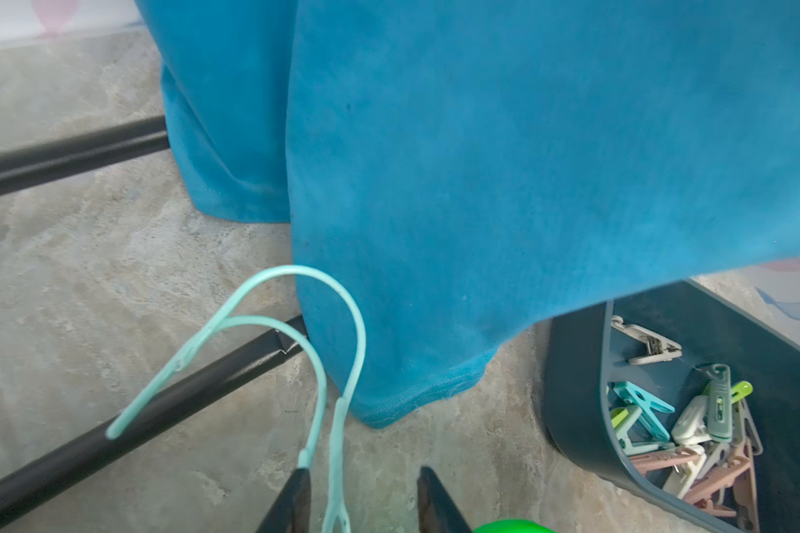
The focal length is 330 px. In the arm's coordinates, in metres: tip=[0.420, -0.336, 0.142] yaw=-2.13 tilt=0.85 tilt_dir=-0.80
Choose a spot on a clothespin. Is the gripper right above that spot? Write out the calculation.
Clothespin: pixel (663, 349)
Going straight down, the gripper lands at: (314, 447)
Offset right in the image: about 0.318 m
Offset up in the image: about 0.071 m
Image right, in the arm's axes = (cos(yaw), sin(yaw)) = (cos(-2.13), sin(-2.13)) = (-0.531, -0.848)
Image up, in the arm's axes = (-sin(yaw), cos(yaw)) = (0.848, -0.531)
Move = offset right * image right + offset up * image up = 0.318 * (-0.531, -0.848) + 0.071 * (0.848, -0.531) = (-0.109, -0.307) m
New position = tip + move = (0.420, -0.336) + (-0.109, -0.307) = (0.311, -0.643) m
Length of the move = sqrt((-0.109)^2 + (-0.307)^2) = 0.326 m
Lined up (within 0.02 m)? 0.326 >= 0.02, so no
